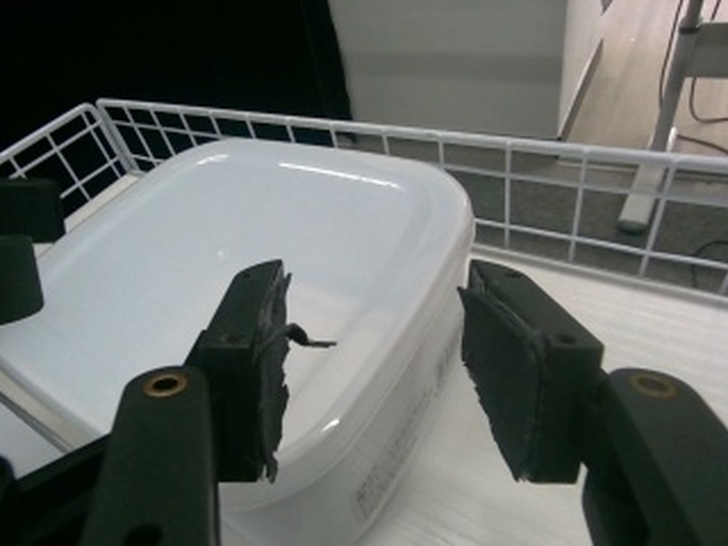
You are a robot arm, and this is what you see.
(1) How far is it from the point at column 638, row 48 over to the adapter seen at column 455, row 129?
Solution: I can't find the adapter in this picture.
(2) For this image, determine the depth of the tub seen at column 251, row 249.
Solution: Roughly 14 centimeters from the viewpoint.
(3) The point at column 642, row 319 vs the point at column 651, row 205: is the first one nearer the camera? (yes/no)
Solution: Yes.
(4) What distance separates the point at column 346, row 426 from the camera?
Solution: It's roughly 10 centimeters from the lens.
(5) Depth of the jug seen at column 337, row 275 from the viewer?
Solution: I can't tell, because I don't see any jug.
